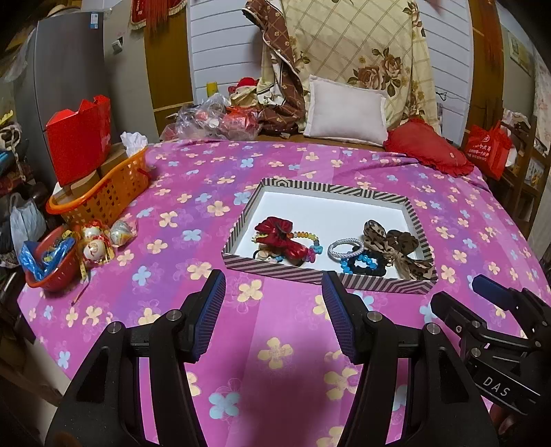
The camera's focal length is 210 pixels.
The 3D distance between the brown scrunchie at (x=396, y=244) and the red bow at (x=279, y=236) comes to 20 centimetres.
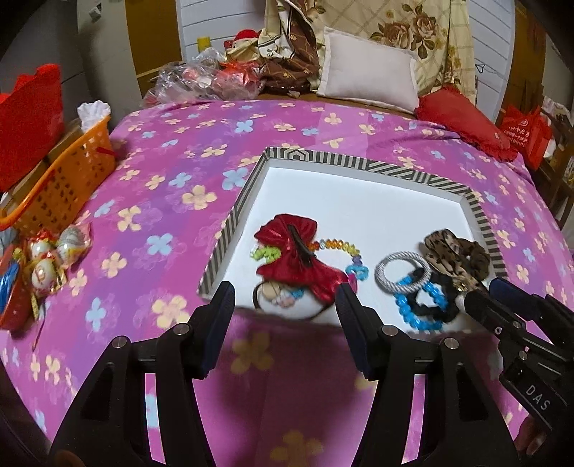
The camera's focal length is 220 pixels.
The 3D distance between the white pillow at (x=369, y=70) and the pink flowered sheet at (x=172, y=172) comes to 78 centimetres.
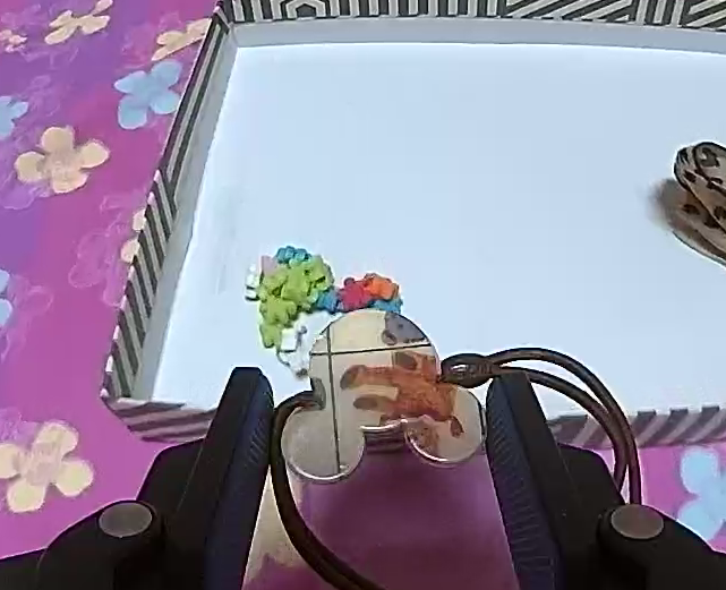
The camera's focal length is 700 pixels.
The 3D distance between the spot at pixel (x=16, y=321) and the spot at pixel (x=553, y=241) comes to 23 centimetres.
